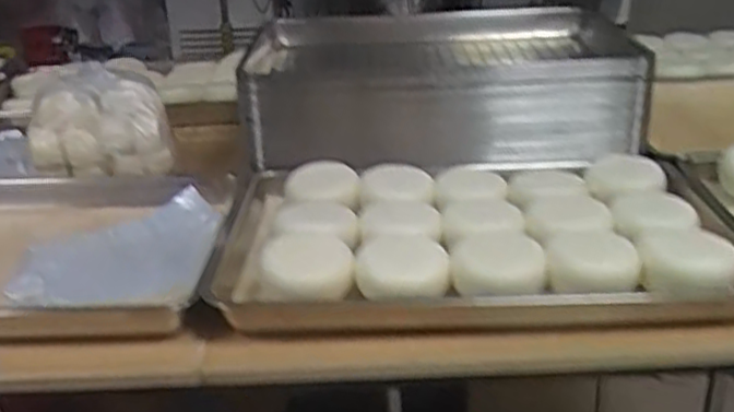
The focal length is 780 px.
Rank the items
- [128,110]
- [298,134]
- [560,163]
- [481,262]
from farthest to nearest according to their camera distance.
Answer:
[298,134]
[128,110]
[560,163]
[481,262]

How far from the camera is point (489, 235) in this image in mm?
914

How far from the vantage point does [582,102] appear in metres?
1.038

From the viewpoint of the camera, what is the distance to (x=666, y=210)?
0.931 m

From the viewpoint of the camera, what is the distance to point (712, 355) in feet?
2.424

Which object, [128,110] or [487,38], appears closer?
[128,110]

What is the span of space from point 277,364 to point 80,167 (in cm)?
54.0

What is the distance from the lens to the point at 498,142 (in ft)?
3.820

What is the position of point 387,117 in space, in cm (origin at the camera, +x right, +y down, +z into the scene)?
(3.2, -13.8, 121.3)

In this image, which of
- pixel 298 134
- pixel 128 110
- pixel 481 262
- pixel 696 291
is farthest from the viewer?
pixel 298 134

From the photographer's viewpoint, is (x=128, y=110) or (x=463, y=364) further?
(x=128, y=110)

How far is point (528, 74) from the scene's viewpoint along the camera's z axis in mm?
1107

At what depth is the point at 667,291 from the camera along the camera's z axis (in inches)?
30.66

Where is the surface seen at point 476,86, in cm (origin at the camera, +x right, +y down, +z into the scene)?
(17.4, -18.8, 122.9)

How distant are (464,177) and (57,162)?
0.610m

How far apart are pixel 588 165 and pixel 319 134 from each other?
1.566ft

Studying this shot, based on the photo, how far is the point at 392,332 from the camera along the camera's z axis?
0.815 metres

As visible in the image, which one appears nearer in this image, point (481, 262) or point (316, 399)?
point (481, 262)

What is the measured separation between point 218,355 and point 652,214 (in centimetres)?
52.7

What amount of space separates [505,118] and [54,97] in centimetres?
68.4

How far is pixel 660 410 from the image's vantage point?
4.633 feet

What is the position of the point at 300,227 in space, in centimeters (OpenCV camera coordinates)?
(-7.7, 2.5, 90.5)

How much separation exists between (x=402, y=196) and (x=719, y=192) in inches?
17.20
